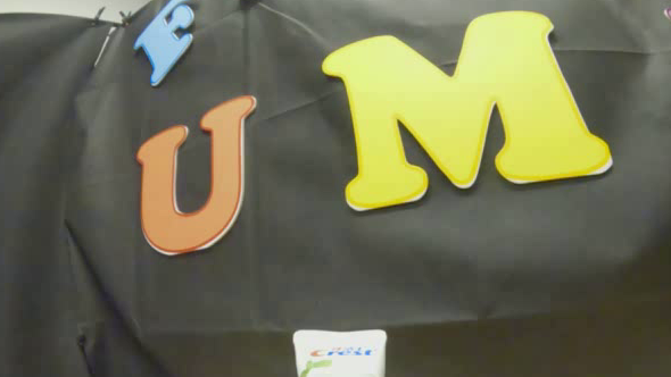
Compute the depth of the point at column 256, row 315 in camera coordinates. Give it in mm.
516 mm

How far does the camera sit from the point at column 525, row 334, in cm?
36.7 cm

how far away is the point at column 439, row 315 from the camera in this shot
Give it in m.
0.415 m

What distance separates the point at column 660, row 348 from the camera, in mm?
285 mm

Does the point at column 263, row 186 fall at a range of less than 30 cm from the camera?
no

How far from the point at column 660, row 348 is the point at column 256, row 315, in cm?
59.6 cm

